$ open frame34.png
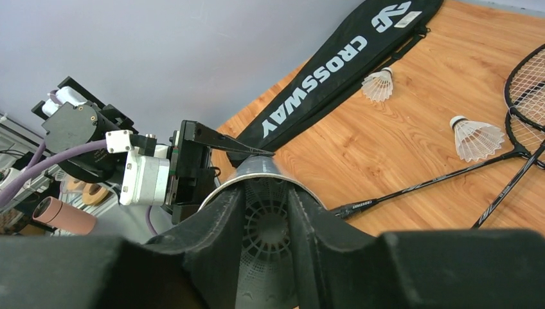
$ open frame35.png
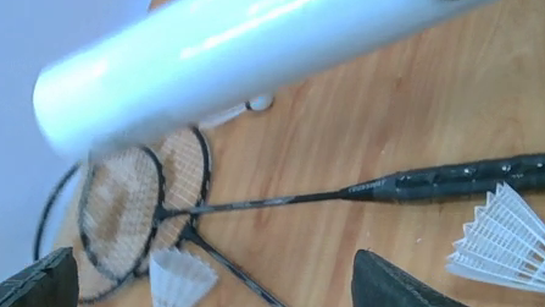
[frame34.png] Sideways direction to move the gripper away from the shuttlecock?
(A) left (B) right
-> A
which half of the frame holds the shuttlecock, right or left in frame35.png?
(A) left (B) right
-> A
